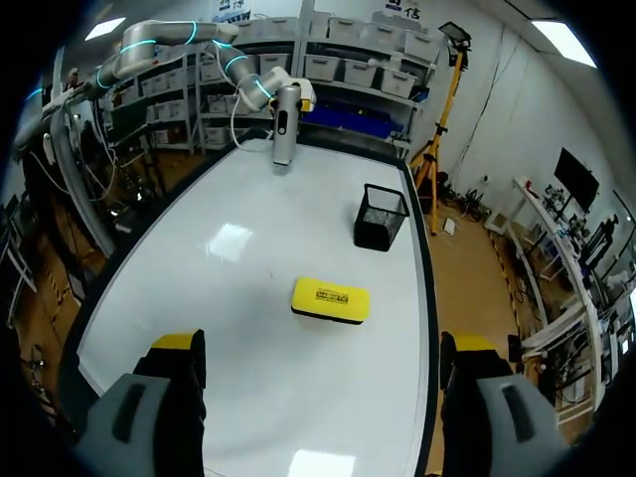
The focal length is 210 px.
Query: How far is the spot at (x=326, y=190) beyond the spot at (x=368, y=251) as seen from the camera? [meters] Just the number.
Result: 0.12
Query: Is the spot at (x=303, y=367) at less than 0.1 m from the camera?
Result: no
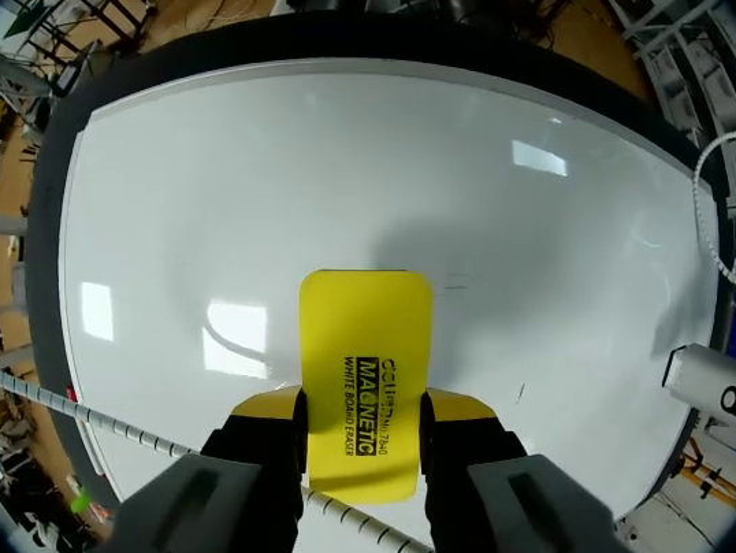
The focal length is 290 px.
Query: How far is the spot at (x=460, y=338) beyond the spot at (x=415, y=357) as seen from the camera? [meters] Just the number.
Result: 0.08
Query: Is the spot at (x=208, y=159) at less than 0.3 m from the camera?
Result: yes
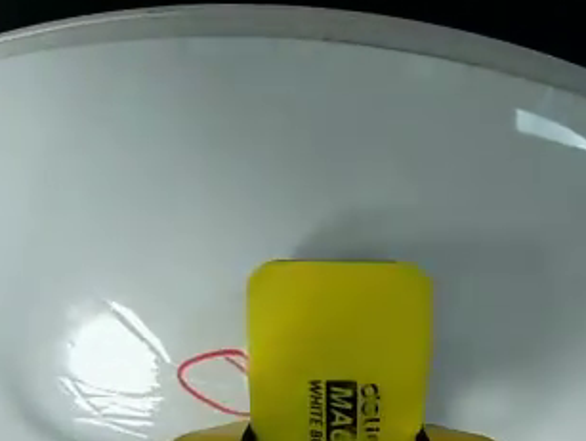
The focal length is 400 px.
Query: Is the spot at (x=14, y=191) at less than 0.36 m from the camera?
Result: yes
